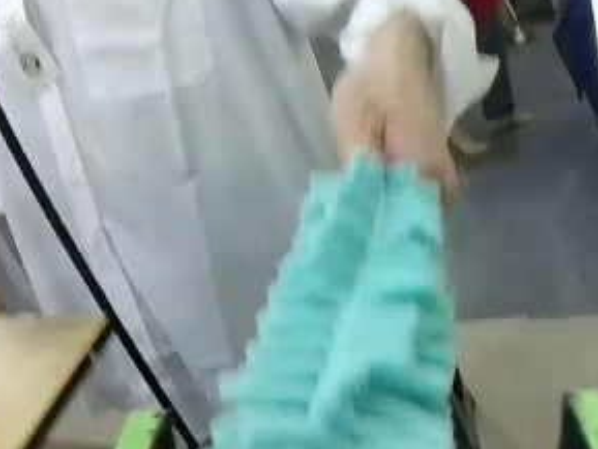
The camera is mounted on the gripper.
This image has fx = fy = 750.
Operator: Which is closest to the camera between pixel (462,332) and pixel (526,418)?
Robot: pixel (526,418)
Operator: Which is closest to the camera between pixel (526,189) and pixel (63,48)?
Robot: pixel (63,48)
Operator: Which is closest to the camera between pixel (547,189) and pixel (147,251)?
Robot: pixel (147,251)
Operator: what depth is pixel (69,346) at
No need to be exact. Don't use digits.
Robot: fifty-two centimetres
